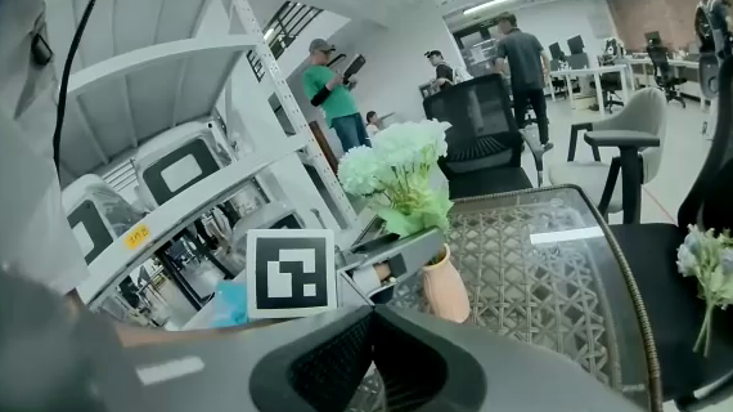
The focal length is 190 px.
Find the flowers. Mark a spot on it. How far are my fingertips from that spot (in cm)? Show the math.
Where the fingertips would meet: at (365, 303), depth ≈ 10.7 cm
Flowers: at (401, 166), depth ≈ 18.6 cm
Ahead = object depth − fingertip depth = 18.6 − 10.7 = 7.9 cm
Right of the fingertips ≈ 3.1 cm
Down from the fingertips ≈ -9.8 cm
Total distance = √(ahead² + right² + down²) = √(7.9² + 3.1² + (-9.8)²) = 13.0 cm
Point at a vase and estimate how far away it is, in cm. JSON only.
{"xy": [445, 289], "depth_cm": 23.1}
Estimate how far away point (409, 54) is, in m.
3.290
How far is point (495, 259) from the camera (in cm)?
33.4
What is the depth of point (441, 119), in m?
1.041
